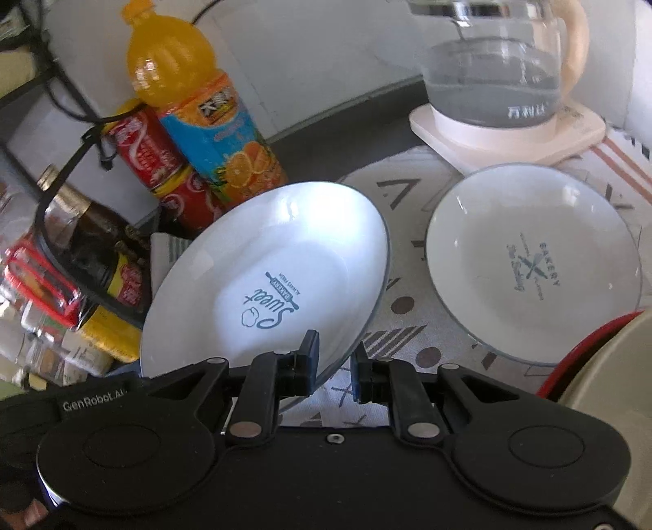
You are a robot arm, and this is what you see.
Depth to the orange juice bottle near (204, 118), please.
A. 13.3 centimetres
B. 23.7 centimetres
B
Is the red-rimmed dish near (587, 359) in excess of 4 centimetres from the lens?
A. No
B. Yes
B
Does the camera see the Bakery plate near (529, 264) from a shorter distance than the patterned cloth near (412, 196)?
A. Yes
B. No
A
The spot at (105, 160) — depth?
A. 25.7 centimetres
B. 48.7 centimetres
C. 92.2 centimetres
A
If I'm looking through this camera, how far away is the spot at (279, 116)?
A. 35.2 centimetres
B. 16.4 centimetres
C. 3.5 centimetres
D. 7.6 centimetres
A
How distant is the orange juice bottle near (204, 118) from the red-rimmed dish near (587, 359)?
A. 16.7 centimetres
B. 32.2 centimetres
B
